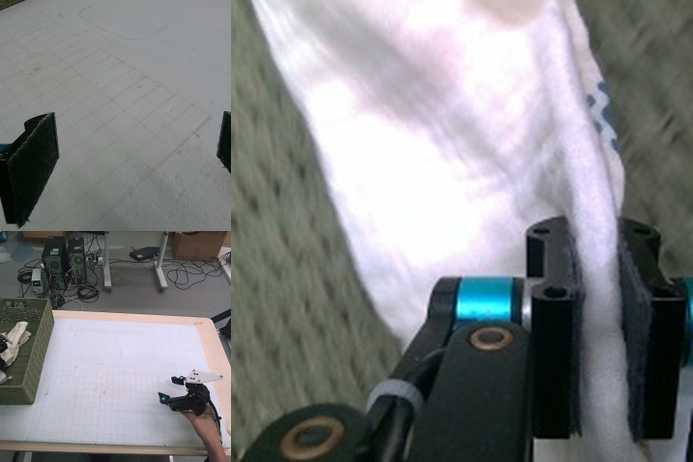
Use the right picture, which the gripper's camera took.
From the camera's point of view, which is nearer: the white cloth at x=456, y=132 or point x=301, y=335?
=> white cloth at x=456, y=132
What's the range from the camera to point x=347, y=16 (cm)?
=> 12.0
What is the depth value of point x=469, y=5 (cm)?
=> 11.1
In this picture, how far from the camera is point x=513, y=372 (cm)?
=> 6.3
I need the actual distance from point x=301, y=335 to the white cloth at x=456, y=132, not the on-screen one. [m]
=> 0.083
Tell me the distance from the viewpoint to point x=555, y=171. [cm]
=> 10.6
